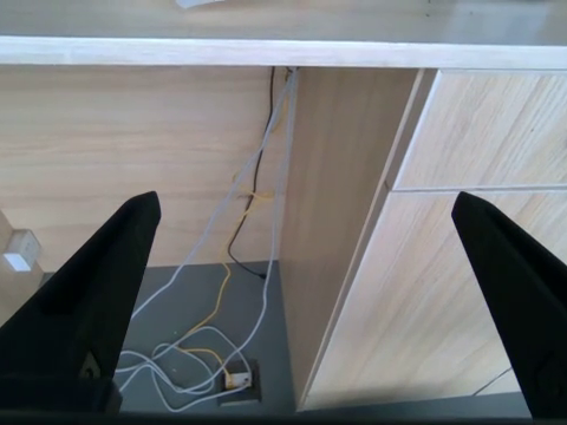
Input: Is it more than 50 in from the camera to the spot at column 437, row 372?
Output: No
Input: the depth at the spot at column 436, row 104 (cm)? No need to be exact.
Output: Maybe 34 cm.
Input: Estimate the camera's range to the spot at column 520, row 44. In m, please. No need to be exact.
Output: Estimated at 0.30 m.
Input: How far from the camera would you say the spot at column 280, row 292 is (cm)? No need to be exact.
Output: 117 cm from the camera.
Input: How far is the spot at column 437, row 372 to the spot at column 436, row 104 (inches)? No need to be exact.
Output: roughly 24 in
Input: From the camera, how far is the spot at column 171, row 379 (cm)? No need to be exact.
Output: Around 101 cm.
